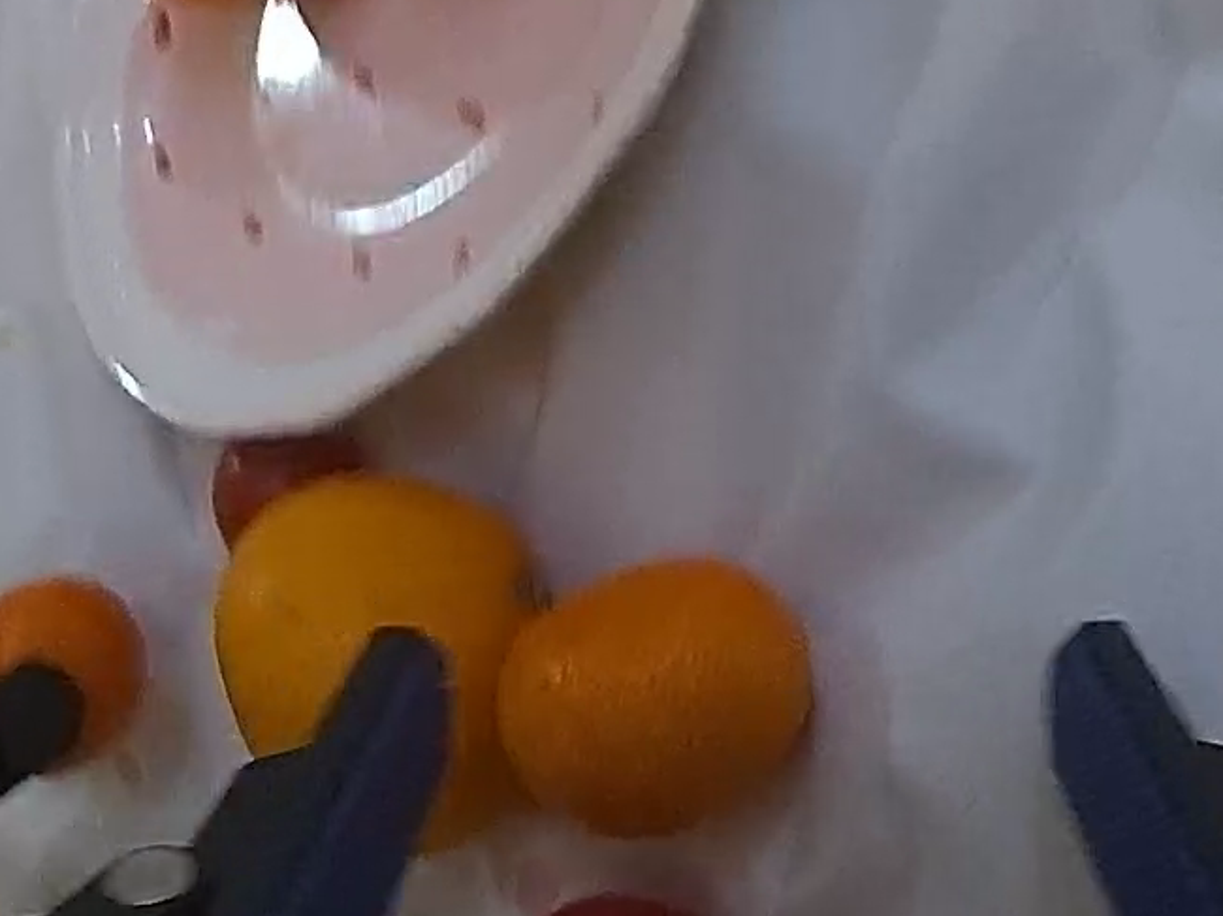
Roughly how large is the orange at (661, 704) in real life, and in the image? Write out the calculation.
Real span ~ 3.6 cm
Endpoints: (600, 582), (715, 813)
Span in the image = sqrt((715 - 600)**2 + (813 - 582)**2) = 258 px
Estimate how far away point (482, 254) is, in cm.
19.7
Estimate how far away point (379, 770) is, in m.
0.10
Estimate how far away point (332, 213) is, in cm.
23.3
